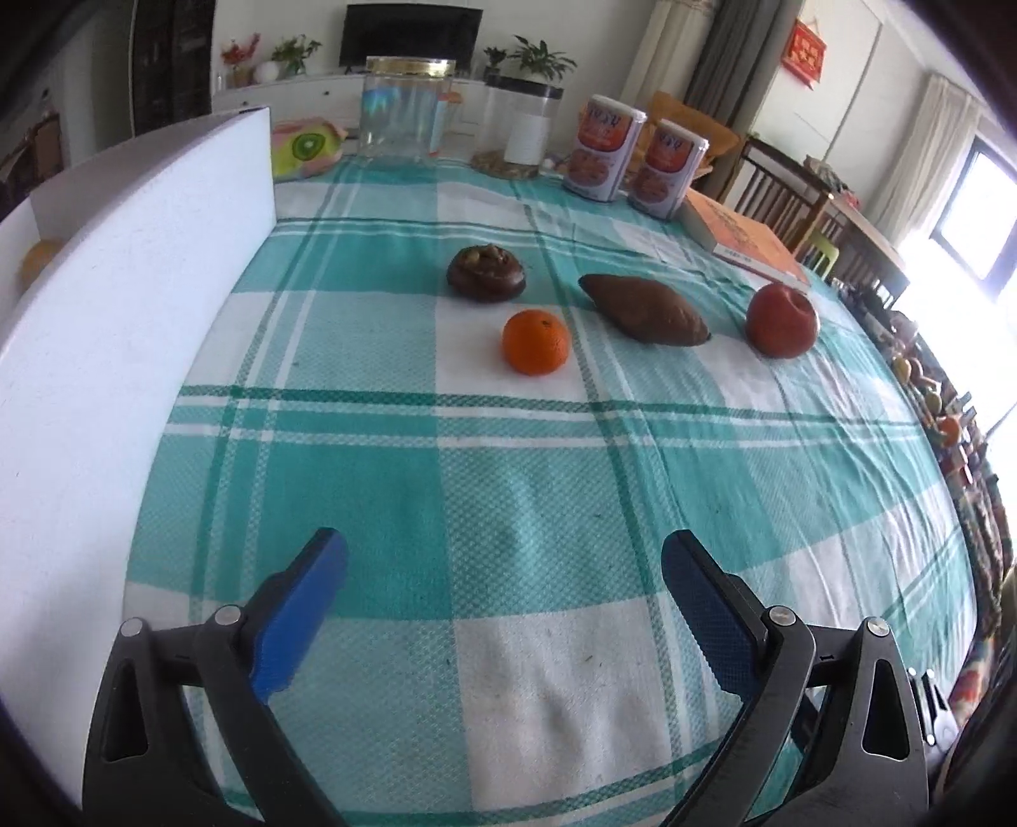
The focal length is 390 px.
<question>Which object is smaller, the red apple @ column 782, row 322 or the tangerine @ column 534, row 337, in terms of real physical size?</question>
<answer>tangerine</answer>
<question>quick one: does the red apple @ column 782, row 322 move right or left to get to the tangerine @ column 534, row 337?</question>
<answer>left</answer>
